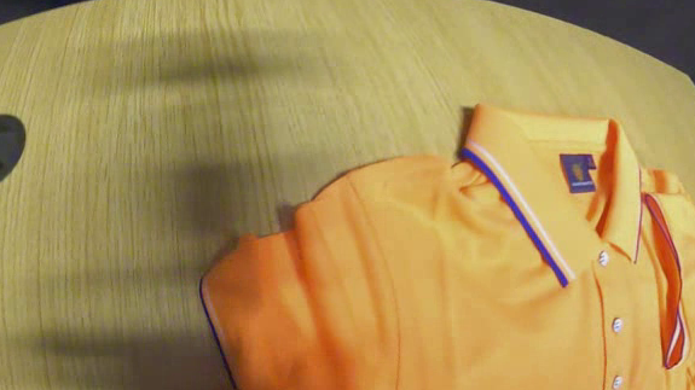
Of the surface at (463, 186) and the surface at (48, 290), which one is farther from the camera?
the surface at (463, 186)
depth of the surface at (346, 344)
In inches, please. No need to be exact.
roughly 6 in
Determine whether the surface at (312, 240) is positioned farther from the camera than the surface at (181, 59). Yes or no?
no
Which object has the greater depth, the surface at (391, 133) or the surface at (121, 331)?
the surface at (391, 133)
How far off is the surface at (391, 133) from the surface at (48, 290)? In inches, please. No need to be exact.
roughly 9 in
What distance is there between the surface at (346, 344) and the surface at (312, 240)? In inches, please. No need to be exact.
roughly 2 in
